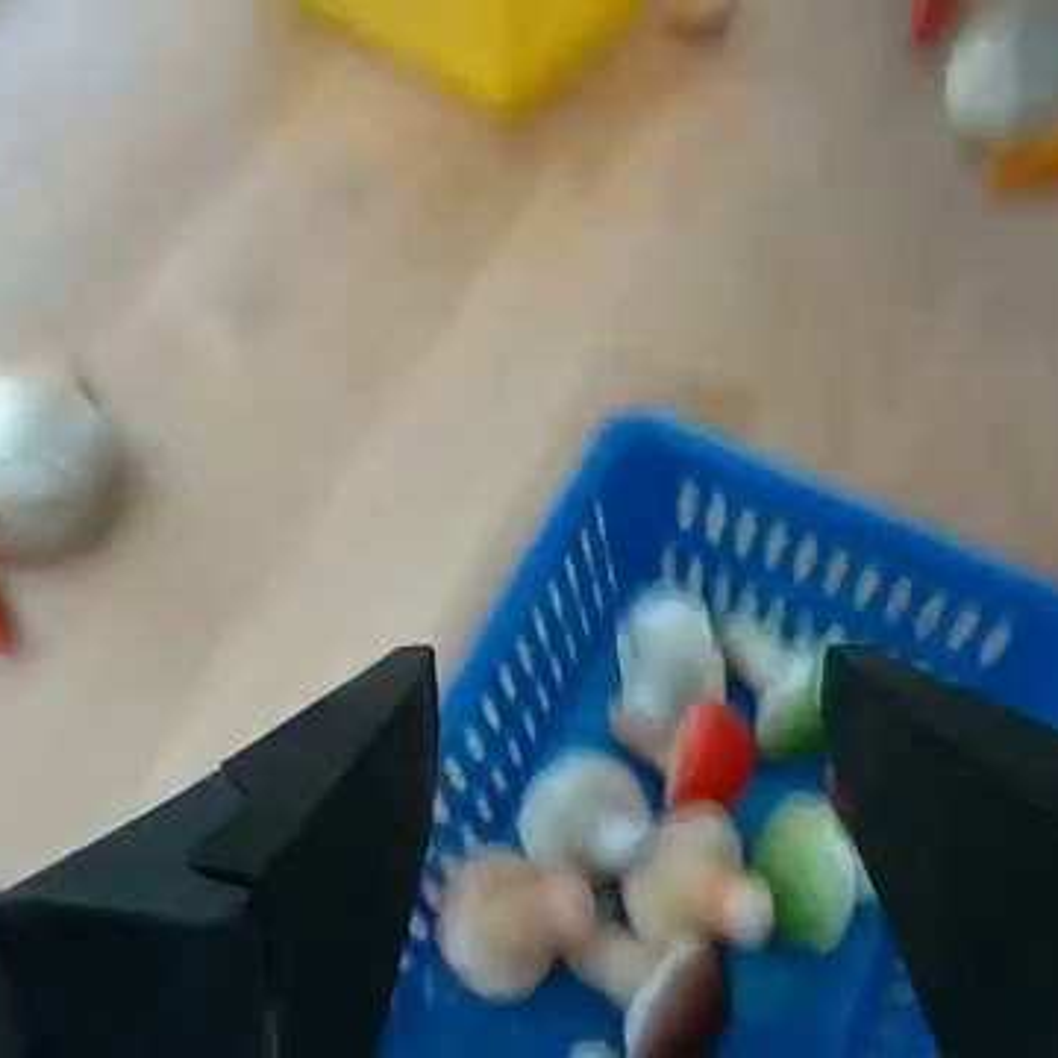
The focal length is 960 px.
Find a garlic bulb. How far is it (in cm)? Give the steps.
Pixel: (10, 454)
Edges: (8, 368), (8, 553)
Apparent span = 553 - 368 = 185 px
True span ≈ 4.6 cm
Distance = focal length · true span / apparent span = 960 · 4.6 / 185 = 23.9 cm
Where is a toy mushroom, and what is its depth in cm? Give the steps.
Pixel: (518, 909)
Edges: (453, 968), (555, 871)
Apparent span = √((555 - 453)² + (968 - 871)²) = 141 px
True span ≈ 2.8 cm
Distance = focal length · true span / apparent span = 960 · 2.8 / 141 = 19.1 cm
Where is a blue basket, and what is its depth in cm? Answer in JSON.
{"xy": [689, 515], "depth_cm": 21.3}
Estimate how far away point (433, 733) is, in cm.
10.1
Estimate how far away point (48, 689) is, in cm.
23.9
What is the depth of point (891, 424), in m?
0.267
